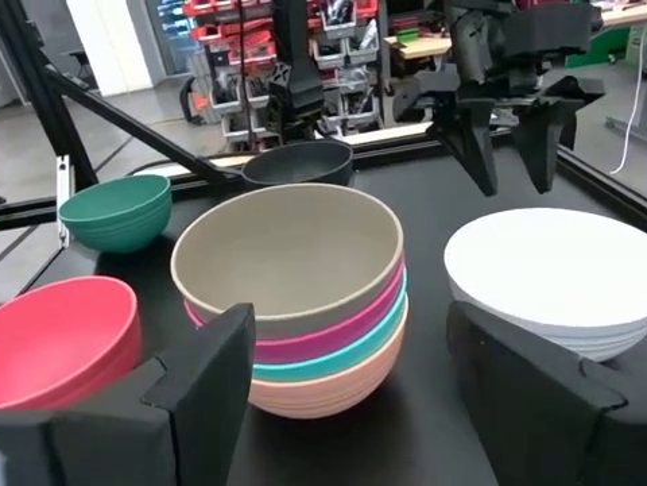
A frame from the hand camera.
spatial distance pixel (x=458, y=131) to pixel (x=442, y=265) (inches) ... 5.4
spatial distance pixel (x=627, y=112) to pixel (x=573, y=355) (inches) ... 122.5
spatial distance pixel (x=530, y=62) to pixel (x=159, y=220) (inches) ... 17.2
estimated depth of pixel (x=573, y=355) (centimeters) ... 7.7
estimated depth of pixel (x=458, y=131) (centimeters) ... 37.2
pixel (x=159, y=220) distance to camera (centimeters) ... 54.8
